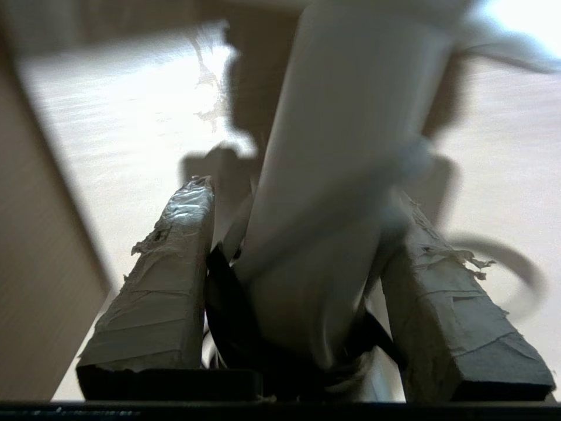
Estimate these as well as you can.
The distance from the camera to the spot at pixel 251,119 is 6.0 in.
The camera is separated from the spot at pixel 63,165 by 6.0 in.
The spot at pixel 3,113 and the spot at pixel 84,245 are 2.7 in apart.
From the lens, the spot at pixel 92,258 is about 7.0 in away.
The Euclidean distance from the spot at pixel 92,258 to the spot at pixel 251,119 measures 4.1 in.
